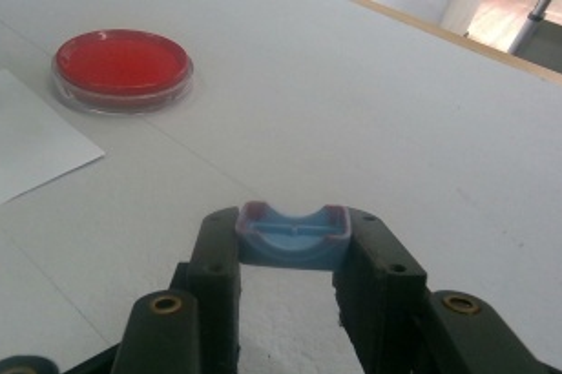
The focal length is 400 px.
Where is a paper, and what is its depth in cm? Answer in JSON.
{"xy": [15, 146], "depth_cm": 18.9}
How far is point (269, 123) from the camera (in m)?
0.232
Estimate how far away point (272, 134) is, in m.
0.225
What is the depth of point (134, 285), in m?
0.147
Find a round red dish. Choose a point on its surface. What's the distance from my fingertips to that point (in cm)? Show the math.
Where the fingertips would meet: at (284, 241), depth ≈ 11.2 cm
Round red dish: at (123, 68), depth ≈ 22.8 cm
Ahead = object depth - fingertip depth = 22.8 - 11.2 = 11.6 cm
Right of the fingertips ≈ -8.4 cm
Down from the fingertips ≈ -9.3 cm
Distance = √(ahead² + right² + down²) = √(11.6² + (-8.4)² + (-9.3)²) = 17.1 cm
